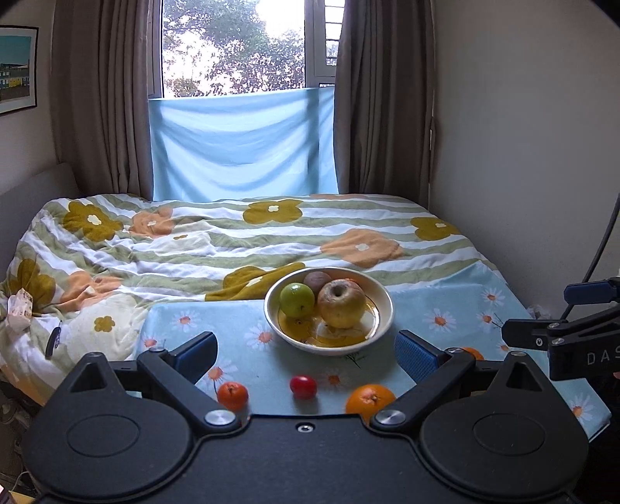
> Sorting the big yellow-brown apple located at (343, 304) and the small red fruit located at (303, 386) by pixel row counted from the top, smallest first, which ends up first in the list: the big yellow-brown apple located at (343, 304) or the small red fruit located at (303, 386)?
the big yellow-brown apple
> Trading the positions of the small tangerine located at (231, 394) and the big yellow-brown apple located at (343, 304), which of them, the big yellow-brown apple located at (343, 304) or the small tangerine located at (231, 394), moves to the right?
the small tangerine
